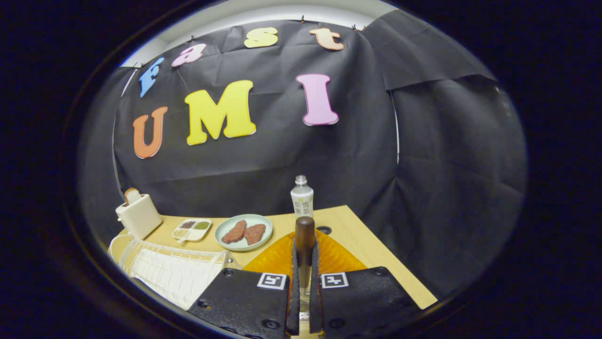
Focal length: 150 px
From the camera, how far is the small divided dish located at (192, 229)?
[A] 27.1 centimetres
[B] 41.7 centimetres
[B]
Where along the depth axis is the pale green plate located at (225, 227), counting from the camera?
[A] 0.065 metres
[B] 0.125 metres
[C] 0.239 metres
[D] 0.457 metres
[D]
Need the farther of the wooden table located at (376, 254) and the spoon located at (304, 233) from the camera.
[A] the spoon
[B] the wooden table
[B]
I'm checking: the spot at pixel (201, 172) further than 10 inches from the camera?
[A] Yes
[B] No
[A]
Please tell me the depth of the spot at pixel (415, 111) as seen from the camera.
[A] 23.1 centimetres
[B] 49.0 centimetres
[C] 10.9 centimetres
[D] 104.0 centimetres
[B]
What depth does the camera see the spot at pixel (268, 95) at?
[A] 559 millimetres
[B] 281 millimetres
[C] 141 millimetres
[A]
